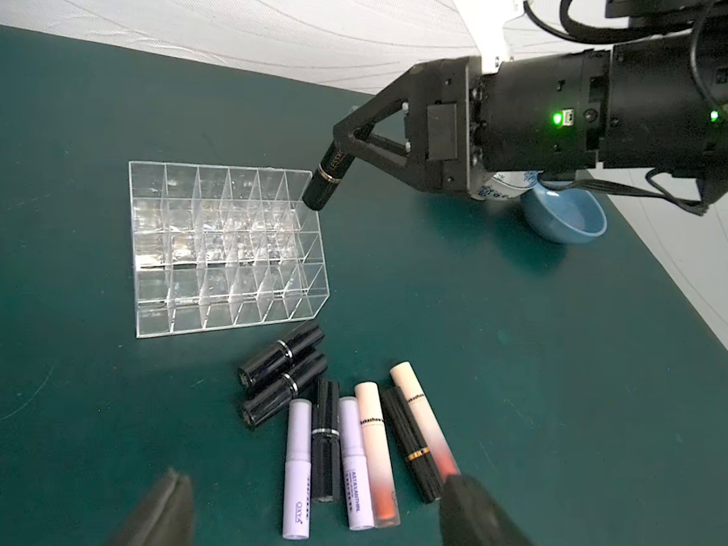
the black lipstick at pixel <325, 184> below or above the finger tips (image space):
above
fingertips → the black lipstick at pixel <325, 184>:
0.22 m
